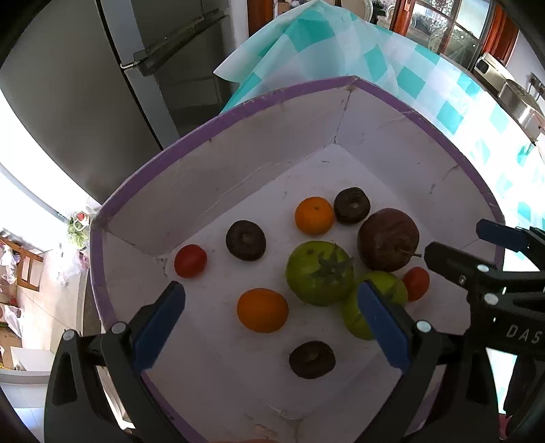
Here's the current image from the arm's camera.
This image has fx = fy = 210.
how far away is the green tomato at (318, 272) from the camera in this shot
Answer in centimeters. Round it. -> Around 16 cm
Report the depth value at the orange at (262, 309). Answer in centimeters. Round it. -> Around 16 cm
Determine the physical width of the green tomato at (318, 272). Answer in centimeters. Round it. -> Around 6 cm
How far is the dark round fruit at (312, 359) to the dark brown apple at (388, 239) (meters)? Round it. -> Around 0.13 m
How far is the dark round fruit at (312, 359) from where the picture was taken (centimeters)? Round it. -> Around 16 cm
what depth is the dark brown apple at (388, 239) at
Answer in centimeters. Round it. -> Around 17 cm
